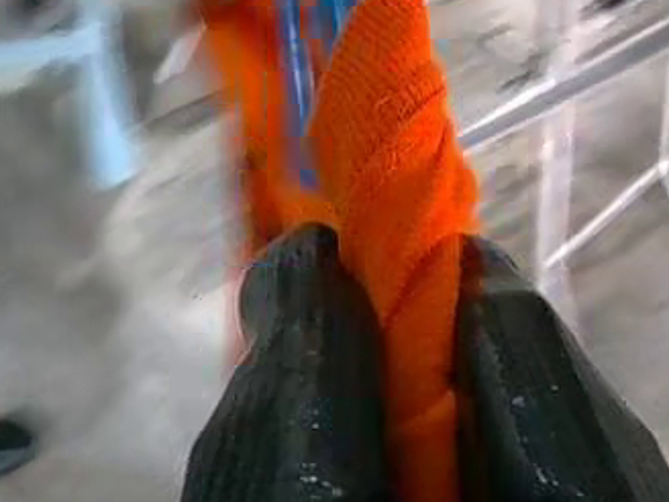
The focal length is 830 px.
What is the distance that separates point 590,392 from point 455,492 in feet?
0.044

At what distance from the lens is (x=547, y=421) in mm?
63

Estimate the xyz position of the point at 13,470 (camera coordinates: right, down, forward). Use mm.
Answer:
(-363, 247, 939)

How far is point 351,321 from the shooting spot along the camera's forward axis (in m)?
0.072

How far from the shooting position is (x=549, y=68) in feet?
3.031

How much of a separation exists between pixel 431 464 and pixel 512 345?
1.2cm

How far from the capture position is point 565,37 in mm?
911

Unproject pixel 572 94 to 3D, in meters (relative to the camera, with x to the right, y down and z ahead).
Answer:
(0.255, -0.168, 0.888)

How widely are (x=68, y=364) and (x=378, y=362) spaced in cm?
102.2

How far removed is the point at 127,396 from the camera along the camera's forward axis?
1018 mm

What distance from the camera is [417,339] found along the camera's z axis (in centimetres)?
7.3

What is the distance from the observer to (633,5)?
99.9cm

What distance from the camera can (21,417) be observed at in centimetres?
96.0

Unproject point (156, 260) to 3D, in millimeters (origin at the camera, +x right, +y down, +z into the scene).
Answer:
(-245, 13, 1133)

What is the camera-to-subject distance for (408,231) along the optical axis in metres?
0.076

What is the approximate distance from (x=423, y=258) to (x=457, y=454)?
0.018 meters

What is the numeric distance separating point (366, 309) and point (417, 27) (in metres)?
0.028
